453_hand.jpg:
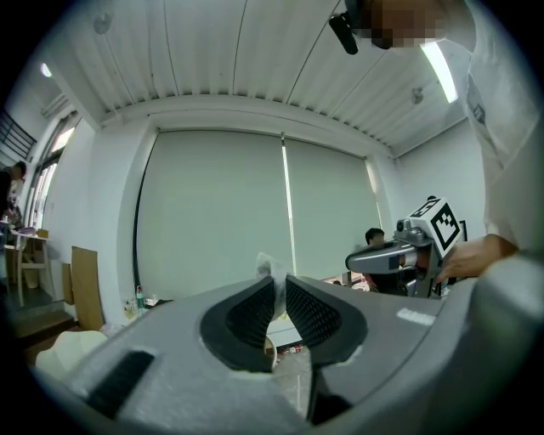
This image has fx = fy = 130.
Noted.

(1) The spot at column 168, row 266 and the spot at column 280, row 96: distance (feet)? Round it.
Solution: 8 feet
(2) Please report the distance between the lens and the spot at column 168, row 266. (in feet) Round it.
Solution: 3 feet
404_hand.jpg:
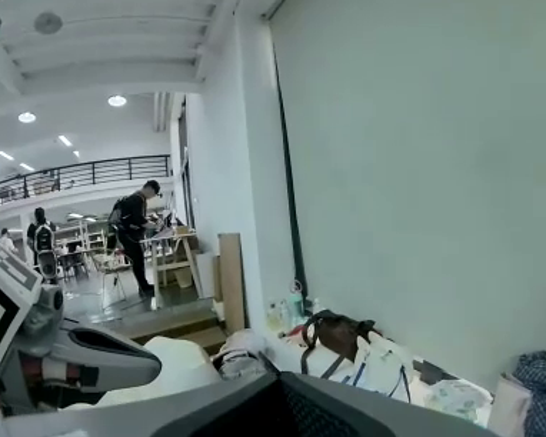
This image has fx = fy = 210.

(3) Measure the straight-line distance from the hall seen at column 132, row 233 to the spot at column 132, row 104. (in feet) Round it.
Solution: 17 feet
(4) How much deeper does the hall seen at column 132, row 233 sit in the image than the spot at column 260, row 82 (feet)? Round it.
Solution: 4 feet
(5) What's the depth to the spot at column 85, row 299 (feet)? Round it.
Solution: 8 feet
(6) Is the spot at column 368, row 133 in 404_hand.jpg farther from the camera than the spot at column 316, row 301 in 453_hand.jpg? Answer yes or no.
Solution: yes
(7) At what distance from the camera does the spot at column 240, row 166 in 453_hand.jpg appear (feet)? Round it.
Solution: 5 feet
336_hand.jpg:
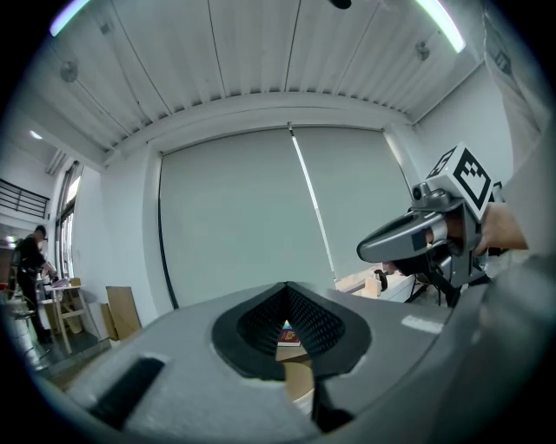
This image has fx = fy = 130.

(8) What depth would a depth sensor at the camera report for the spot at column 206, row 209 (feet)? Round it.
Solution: 4 feet
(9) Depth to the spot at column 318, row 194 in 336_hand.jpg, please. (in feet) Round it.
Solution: 5 feet
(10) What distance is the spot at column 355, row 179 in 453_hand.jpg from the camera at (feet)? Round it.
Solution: 6 feet
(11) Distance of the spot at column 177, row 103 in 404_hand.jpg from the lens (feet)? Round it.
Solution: 18 feet
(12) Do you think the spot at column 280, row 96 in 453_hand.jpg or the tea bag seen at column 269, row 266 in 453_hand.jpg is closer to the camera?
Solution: the tea bag seen at column 269, row 266 in 453_hand.jpg
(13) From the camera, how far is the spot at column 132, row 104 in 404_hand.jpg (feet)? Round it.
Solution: 19 feet
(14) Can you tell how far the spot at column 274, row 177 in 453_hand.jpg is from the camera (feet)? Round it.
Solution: 5 feet
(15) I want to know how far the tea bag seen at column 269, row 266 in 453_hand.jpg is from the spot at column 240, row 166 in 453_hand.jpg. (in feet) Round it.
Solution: 5 feet
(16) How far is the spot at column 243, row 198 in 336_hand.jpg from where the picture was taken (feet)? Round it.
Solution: 4 feet
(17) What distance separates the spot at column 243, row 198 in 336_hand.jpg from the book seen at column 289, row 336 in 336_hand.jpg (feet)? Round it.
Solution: 4 feet
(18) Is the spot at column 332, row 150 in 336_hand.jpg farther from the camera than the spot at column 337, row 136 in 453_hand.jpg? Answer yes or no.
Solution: no
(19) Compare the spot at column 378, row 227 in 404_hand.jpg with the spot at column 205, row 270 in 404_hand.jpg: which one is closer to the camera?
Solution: the spot at column 378, row 227 in 404_hand.jpg
